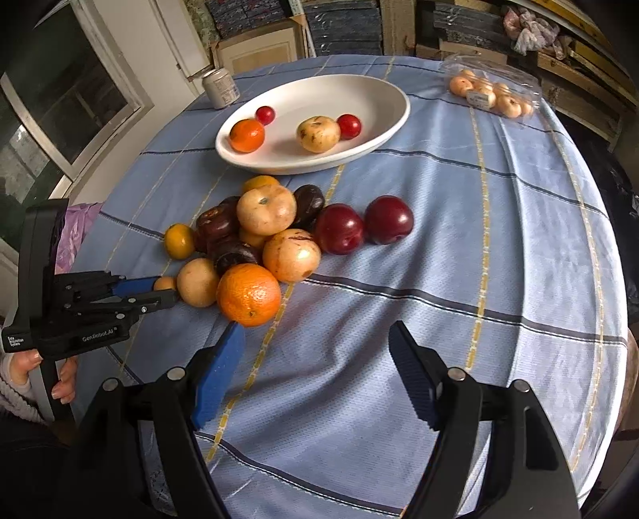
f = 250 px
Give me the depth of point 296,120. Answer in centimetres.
Estimated at 30.8 centimetres.
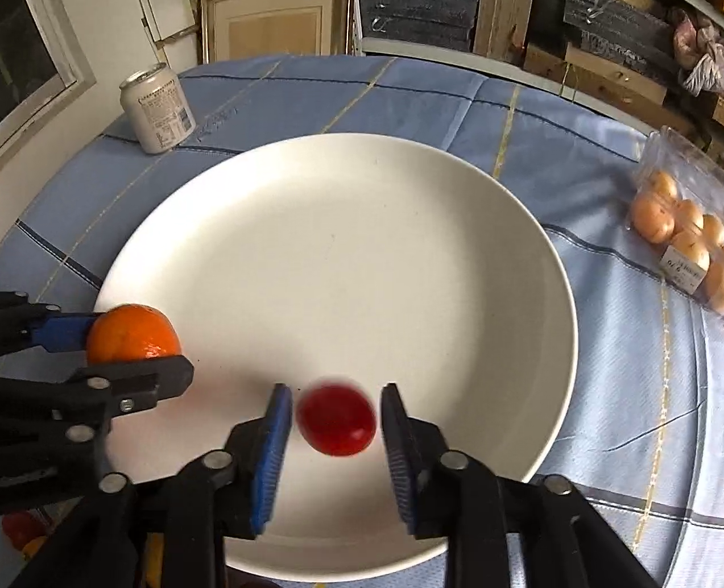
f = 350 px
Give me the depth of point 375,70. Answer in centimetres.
Estimated at 36.1 centimetres.
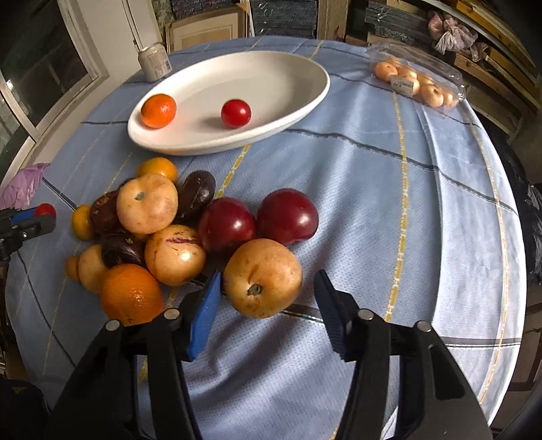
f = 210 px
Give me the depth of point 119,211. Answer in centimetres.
Estimated at 11.2 centimetres.
